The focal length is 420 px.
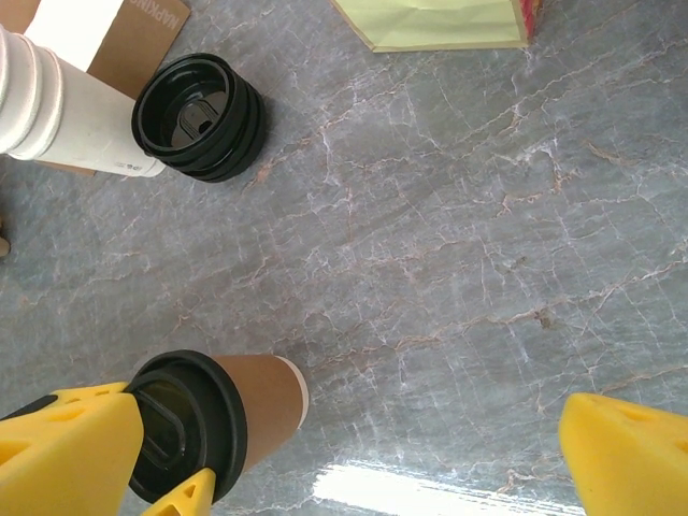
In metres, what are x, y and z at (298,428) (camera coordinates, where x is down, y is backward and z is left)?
(0.128, -0.308, 0.037)

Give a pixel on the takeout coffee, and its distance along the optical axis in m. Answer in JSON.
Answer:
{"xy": [242, 413], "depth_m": 0.230}

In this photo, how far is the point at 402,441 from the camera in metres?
0.275

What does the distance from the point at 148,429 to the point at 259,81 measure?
10.94 inches

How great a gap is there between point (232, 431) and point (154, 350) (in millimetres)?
206

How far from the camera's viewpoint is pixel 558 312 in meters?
0.239

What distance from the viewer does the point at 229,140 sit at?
30.5 cm

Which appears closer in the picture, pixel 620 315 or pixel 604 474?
pixel 604 474

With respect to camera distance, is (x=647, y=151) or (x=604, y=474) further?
(x=647, y=151)

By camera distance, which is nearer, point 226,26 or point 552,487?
point 552,487

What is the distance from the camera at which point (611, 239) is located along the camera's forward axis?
0.755 feet

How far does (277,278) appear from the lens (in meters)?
0.332

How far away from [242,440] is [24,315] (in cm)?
43.1

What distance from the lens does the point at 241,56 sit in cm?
36.9

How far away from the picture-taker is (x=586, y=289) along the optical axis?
0.234 metres

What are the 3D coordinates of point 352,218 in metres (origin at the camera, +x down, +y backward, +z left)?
(-0.026, -0.306, -0.003)

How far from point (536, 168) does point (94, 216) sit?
43.6cm

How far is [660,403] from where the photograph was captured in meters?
0.214
